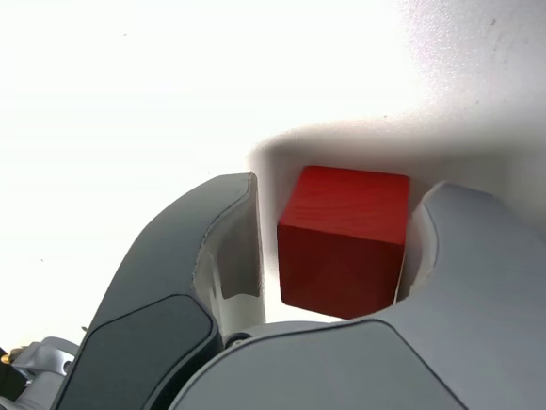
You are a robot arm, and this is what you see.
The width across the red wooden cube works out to 3.8 cm.
